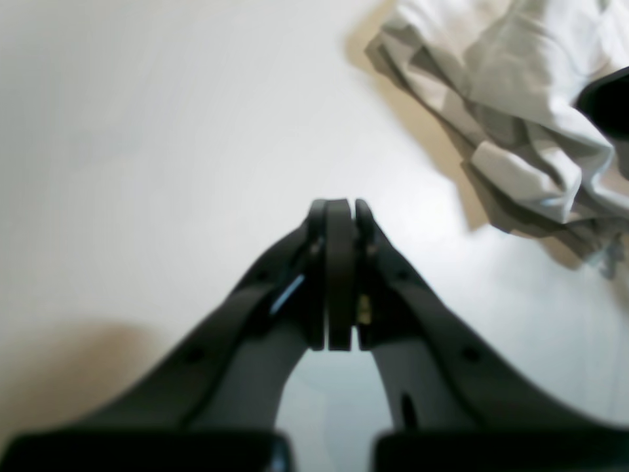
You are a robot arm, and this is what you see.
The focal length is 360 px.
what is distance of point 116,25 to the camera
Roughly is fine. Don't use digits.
Eight inches
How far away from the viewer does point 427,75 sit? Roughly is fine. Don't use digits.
Nine inches
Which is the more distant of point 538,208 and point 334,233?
Point 538,208
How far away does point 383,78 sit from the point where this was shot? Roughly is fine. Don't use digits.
Nine inches
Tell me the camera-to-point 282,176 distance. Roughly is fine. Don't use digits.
Eight inches
